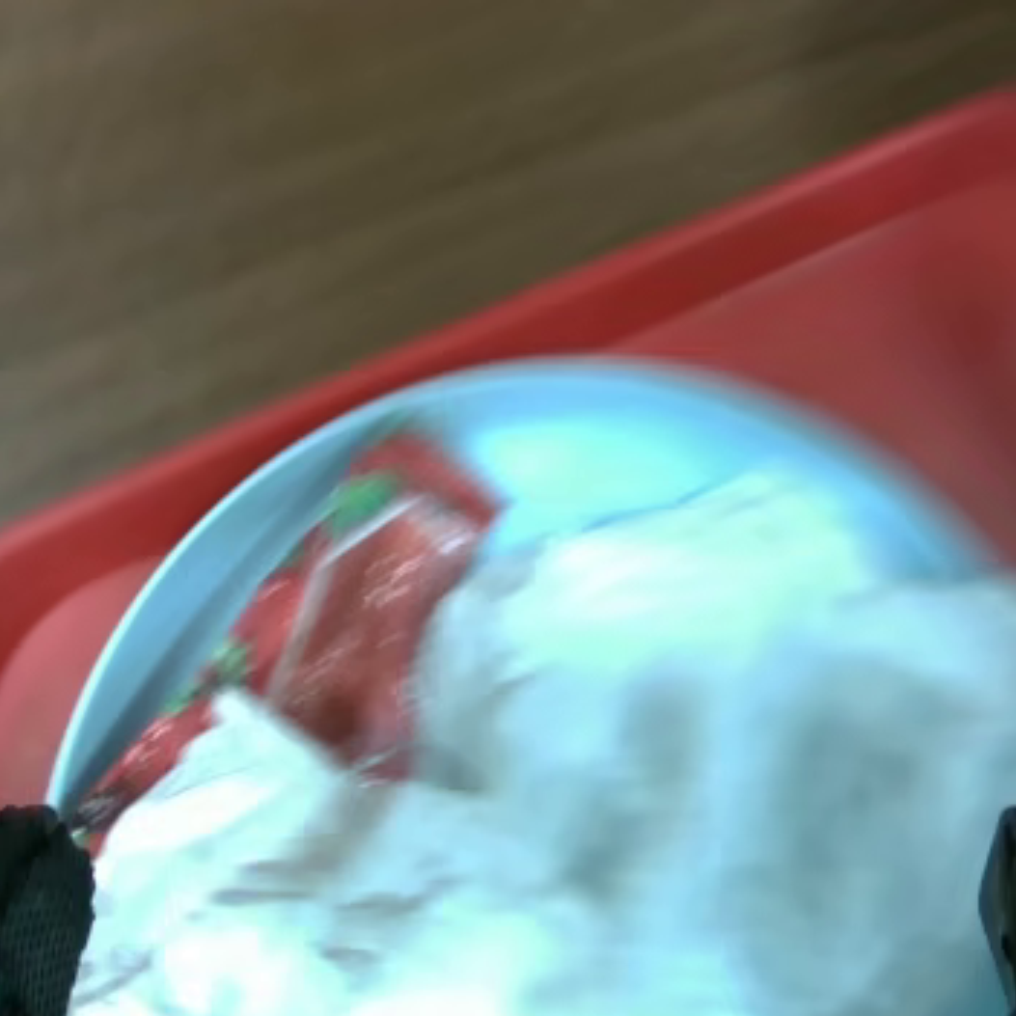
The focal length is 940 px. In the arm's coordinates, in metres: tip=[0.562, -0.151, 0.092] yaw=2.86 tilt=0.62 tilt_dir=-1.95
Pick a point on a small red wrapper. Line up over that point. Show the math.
Small red wrapper: at (369, 591)
Spot straight below the gripper: (502, 778)
Error right in the picture ~ -0.024 m
Error up in the picture ~ 0.034 m
Picture right, in the arm's axes = (cos(yaw), sin(yaw)) = (cos(2.86), sin(2.86)) = (-0.961, 0.278)
Picture up, in the arm's axes = (-sin(yaw), cos(yaw)) = (-0.278, -0.961)
Move = error right * picture right + error up * picture up = -0.024 * (-0.961, 0.278) + 0.034 * (-0.278, -0.961) = (0.014, -0.039) m
New position = tip + move = (0.562, -0.151) + (0.014, -0.039) = (0.576, -0.190) m
Distance to move = sqrt(0.014**2 + (-0.039)**2) = 0.041 m
Already lined up (within 0.02 m)? 0.041 >= 0.02, so no
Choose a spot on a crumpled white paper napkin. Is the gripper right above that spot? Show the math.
Crumpled white paper napkin: at (768, 756)
Spot straight below the gripper: (502, 778)
Error right in the picture ~ 0.048 m
Error up in the picture ~ 0.004 m
Picture right, in the arm's axes = (cos(yaw), sin(yaw)) = (cos(2.86), sin(2.86)) = (-0.961, 0.278)
Picture up, in the arm's axes = (-sin(yaw), cos(yaw)) = (-0.278, -0.961)
Move = error right * picture right + error up * picture up = 0.048 * (-0.961, 0.278) + 0.004 * (-0.278, -0.961) = (-0.047, 0.010) m
New position = tip + move = (0.562, -0.151) + (-0.047, 0.010) = (0.515, -0.141) m
Distance to move = sqrt((-0.047)**2 + 0.010**2) = 0.048 m
Lined up (within 0.02 m)? 0.048 >= 0.02, so no
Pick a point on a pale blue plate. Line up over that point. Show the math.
Pale blue plate: at (204, 583)
Spot straight below the gripper: (502, 778)
Error right in the picture ~ -0.054 m
Error up in the picture ~ 0.034 m
Picture right, in the arm's axes = (cos(yaw), sin(yaw)) = (cos(2.86), sin(2.86)) = (-0.961, 0.278)
Picture up, in the arm's axes = (-sin(yaw), cos(yaw)) = (-0.278, -0.961)
Move = error right * picture right + error up * picture up = -0.054 * (-0.961, 0.278) + 0.034 * (-0.278, -0.961) = (0.042, -0.048) m
New position = tip + move = (0.562, -0.151) + (0.042, -0.048) = (0.604, -0.199) m
Distance to move = sqrt(0.042**2 + (-0.048)**2) = 0.064 m
Already lined up (within 0.02 m)? 0.064 >= 0.02, so no
